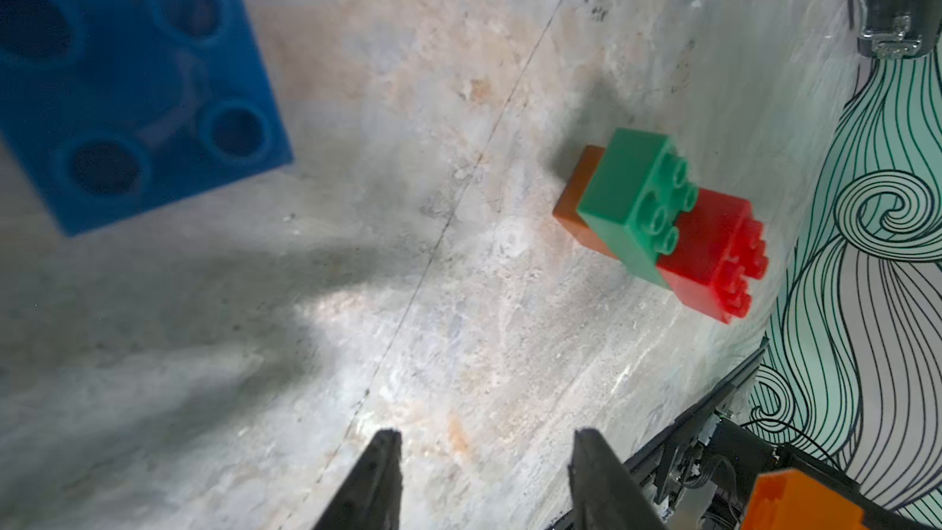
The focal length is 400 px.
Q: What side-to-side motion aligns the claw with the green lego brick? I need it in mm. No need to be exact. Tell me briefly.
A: Best guess: 48 mm to the right.
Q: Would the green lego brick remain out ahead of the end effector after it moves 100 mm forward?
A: No
